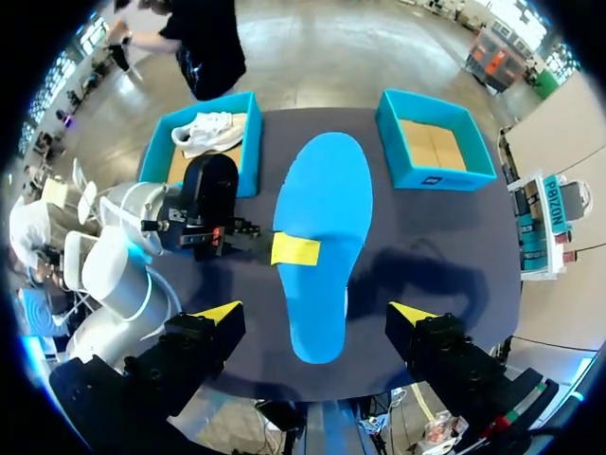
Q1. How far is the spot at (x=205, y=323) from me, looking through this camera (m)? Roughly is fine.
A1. 0.07

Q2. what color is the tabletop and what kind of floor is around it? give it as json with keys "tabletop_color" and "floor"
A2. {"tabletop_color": "dark gray", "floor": "smooth, shiny concrete-like floor"}

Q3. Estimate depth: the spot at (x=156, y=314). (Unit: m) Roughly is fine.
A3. 0.23

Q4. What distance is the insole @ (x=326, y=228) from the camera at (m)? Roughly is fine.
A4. 0.18

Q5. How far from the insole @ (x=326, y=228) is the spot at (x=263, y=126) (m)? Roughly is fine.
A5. 0.59

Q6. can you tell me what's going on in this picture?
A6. a fisheye view of a robot workspace with a blue insole-shaped piece on a dark table, open teal boxes at the back, one with a white shoe in it, and a black robot gripper reaching in from the left.

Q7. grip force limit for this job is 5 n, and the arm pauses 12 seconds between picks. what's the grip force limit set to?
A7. 5 n

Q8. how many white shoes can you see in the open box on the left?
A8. there's one white shoe visible in the left box.

